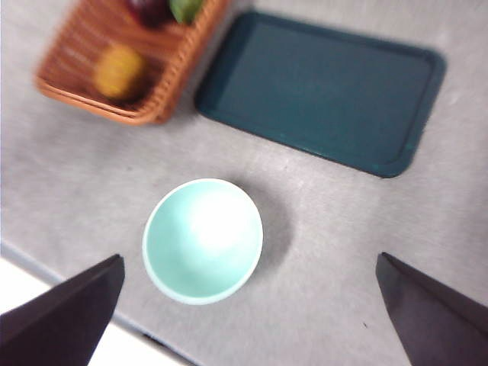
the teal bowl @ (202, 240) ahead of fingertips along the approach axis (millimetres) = 231
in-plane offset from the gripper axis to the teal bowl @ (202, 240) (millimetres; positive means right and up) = -54, -128
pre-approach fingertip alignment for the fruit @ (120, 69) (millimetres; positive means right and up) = -158, +48
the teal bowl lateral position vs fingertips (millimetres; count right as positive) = -54
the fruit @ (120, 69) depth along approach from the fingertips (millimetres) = 339
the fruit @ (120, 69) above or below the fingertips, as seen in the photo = above
